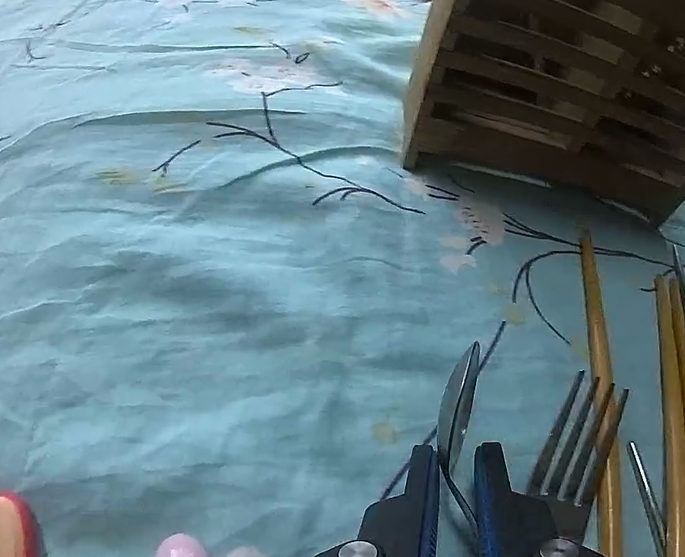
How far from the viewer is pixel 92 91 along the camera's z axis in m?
0.234

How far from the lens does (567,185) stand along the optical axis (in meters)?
0.227

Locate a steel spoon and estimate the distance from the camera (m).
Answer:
(457, 399), 0.159 m

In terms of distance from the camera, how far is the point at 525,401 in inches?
6.36

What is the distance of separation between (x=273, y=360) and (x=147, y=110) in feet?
0.484

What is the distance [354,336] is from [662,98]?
6.50 inches

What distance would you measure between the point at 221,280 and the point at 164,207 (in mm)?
44

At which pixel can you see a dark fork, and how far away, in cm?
[567, 442], 15.4 cm

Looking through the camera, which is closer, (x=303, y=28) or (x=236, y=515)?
(x=236, y=515)

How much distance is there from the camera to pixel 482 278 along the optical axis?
190 millimetres

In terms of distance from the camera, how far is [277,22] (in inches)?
11.57

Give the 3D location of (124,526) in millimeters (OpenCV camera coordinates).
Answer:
(-67, 68, 123)

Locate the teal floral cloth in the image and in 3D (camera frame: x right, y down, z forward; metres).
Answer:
(134, 237), at (-0.080, -0.017, 0.180)

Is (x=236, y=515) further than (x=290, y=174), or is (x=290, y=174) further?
(x=290, y=174)

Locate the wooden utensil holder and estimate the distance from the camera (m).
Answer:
(591, 56), 0.168 m

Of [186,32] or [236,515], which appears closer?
[236,515]

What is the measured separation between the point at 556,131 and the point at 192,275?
6.36 inches

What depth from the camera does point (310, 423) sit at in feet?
0.489

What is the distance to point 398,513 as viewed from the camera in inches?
3.79

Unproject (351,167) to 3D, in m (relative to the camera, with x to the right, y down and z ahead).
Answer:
(0.003, -0.048, 0.217)

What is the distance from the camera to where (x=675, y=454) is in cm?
15.2
